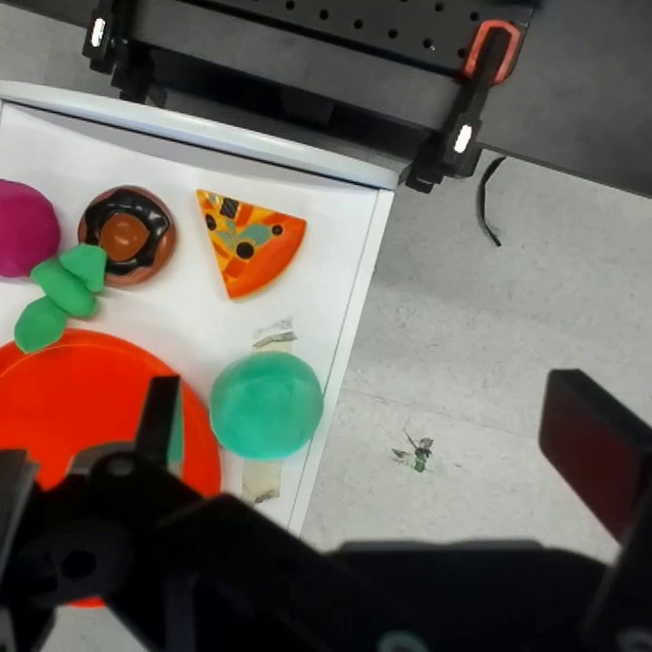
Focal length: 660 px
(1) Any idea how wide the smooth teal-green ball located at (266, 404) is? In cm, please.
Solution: 6.6 centimetres
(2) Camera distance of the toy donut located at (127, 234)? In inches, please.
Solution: 15.5 inches
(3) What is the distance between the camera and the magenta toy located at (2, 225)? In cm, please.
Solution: 38.1 centimetres
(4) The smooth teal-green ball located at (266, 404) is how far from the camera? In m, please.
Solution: 0.369 metres
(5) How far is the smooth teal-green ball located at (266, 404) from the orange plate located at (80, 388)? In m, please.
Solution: 0.136 metres
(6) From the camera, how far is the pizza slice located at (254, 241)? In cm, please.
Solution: 39.7 centimetres
